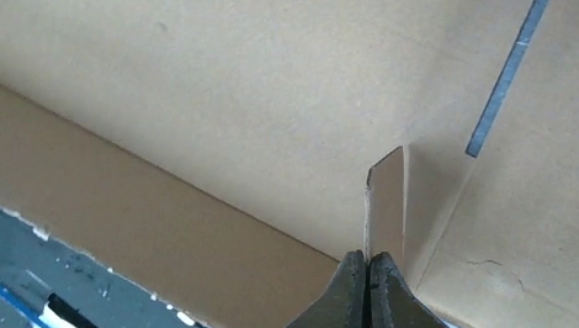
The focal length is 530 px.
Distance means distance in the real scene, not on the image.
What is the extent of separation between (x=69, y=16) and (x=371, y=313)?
200 millimetres

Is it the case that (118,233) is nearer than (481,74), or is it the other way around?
(481,74)

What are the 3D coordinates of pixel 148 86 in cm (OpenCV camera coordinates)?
(-5.6, -3.1, 23.1)

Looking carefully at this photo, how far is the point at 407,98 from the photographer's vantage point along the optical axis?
18.0 centimetres

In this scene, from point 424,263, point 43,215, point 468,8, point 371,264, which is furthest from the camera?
point 43,215

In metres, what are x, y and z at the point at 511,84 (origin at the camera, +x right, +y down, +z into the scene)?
(0.071, -0.025, 0.162)

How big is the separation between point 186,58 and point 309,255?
0.297 feet

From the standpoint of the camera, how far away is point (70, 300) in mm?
280

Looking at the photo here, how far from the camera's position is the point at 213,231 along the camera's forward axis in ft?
0.70

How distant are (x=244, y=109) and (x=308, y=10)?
0.04 m

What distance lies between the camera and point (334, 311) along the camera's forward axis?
0.318 feet

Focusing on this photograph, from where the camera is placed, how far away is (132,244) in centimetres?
20.3

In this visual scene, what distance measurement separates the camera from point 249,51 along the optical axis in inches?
8.09

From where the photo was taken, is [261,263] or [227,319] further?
[261,263]

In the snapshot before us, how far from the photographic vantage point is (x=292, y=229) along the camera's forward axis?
0.693ft

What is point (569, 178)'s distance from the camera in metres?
0.16

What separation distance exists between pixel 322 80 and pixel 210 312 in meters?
0.09

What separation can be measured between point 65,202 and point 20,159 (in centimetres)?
3.2

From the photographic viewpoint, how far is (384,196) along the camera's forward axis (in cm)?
16.9

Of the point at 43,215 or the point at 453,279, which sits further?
the point at 43,215

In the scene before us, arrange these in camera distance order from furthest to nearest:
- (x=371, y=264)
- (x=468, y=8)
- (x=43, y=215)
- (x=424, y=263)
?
1. (x=43, y=215)
2. (x=424, y=263)
3. (x=468, y=8)
4. (x=371, y=264)

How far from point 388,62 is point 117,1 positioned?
116 millimetres

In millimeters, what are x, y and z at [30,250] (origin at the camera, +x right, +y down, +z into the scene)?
(-128, 44, 286)
